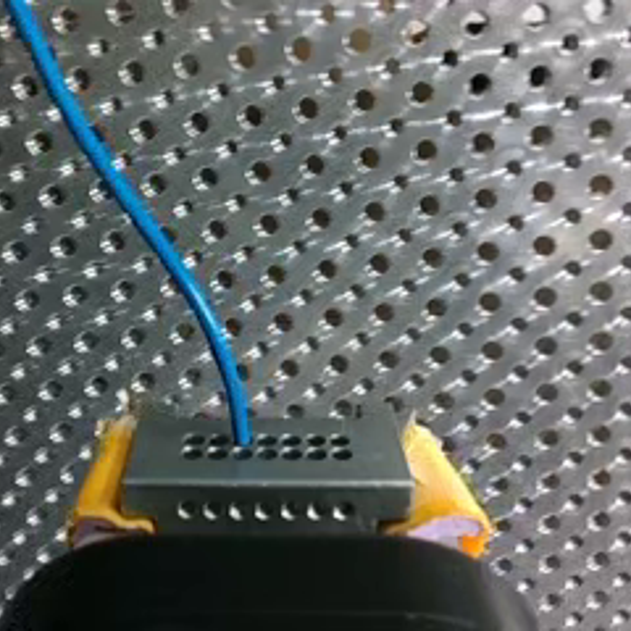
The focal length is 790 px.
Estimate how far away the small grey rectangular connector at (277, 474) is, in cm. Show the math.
Physical size ≈ 4.0 cm
Edge pixels: (127, 469), (411, 479)
Size in pixels = √((411 − 127)² + (479 − 469)²) = 284 px
Distance from the camera = focal length × physical size ÷ size in pixels = 790 × 4.0 ÷ 284 = 11.1 cm
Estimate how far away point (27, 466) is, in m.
0.346
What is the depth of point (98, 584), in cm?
7.9
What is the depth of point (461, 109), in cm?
27.9
